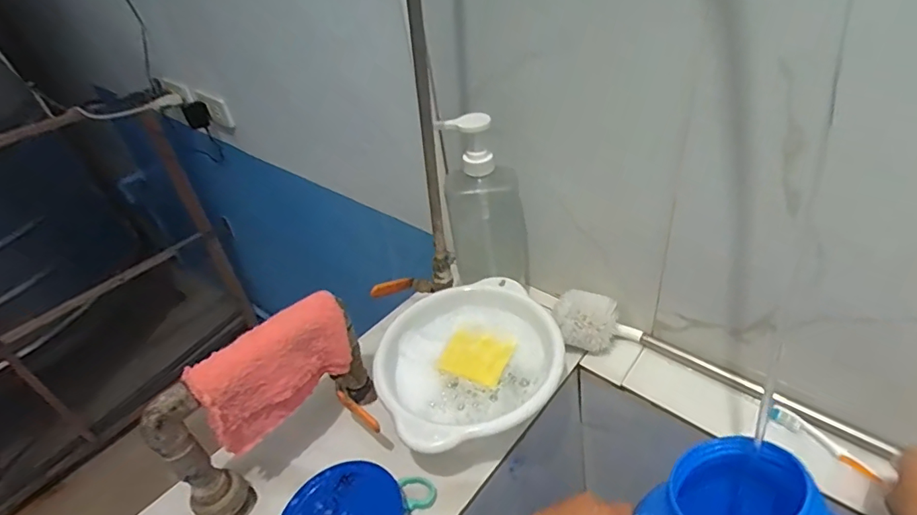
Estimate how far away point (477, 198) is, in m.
0.581
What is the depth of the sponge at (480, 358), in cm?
57.6
